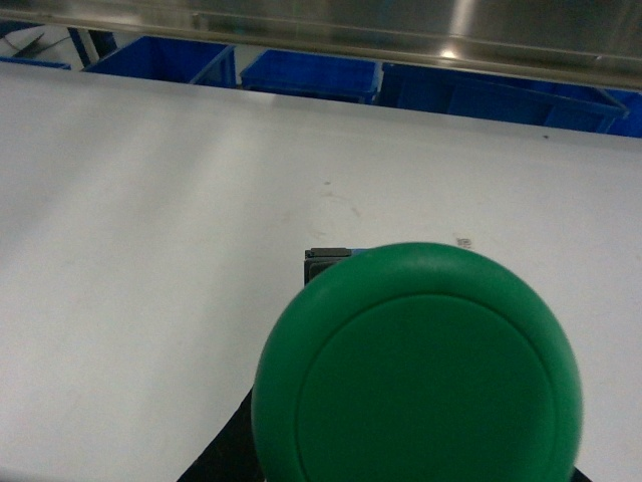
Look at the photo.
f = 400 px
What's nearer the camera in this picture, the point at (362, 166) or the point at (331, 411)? point at (331, 411)
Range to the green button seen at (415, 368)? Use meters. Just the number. 0.066
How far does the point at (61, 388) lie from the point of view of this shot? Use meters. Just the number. 0.290
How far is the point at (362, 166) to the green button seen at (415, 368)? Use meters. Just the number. 0.422
